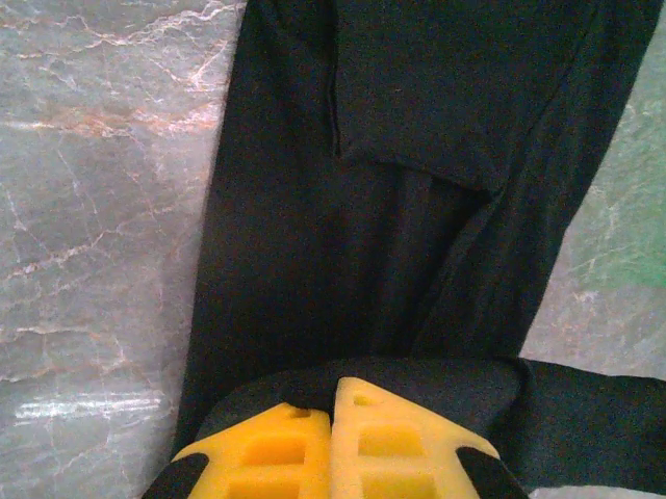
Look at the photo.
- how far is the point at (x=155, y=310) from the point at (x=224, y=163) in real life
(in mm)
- 72 mm.
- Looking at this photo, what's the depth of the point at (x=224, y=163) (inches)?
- 6.8 in.
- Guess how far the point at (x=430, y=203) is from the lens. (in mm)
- 223 mm.
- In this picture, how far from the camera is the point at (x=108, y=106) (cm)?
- 15.5 cm.
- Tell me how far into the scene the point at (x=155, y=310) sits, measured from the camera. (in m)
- 0.182 m.
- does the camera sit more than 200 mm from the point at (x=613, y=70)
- Yes.
